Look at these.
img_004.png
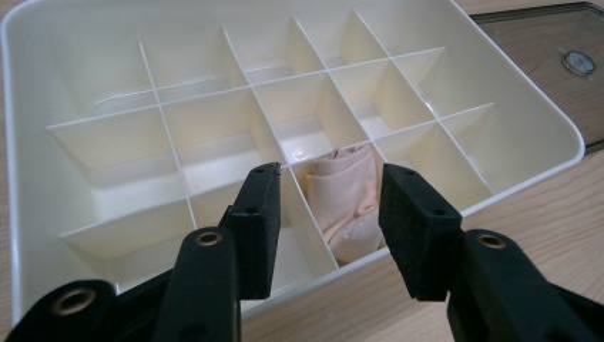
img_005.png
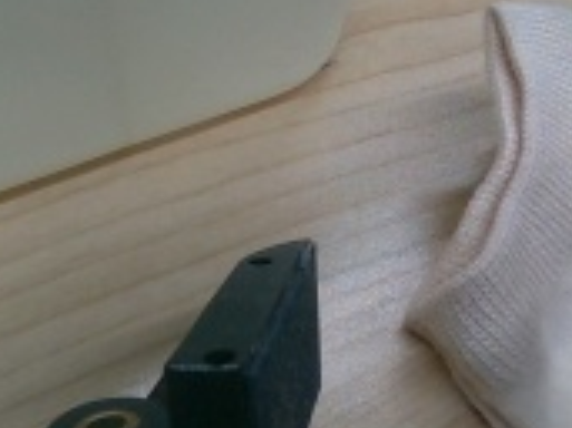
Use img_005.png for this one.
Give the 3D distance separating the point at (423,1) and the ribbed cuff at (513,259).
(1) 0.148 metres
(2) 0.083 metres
2
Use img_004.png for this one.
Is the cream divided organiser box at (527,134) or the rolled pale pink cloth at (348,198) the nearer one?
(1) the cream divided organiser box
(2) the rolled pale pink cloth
2
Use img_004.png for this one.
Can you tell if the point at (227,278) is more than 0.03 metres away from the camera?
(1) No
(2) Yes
2
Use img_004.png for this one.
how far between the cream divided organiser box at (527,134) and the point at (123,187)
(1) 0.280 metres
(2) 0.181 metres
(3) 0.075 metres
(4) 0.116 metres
1
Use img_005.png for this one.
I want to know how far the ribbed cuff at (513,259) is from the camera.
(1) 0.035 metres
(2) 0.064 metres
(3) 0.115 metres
3
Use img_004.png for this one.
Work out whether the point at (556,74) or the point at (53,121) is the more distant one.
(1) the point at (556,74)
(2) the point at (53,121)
1
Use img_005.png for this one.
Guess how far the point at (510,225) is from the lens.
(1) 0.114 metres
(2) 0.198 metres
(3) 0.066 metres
1
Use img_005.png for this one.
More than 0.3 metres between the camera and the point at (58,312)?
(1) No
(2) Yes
1
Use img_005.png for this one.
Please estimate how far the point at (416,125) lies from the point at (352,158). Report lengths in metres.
0.017 metres
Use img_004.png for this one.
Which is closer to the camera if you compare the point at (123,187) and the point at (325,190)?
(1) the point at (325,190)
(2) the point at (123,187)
1
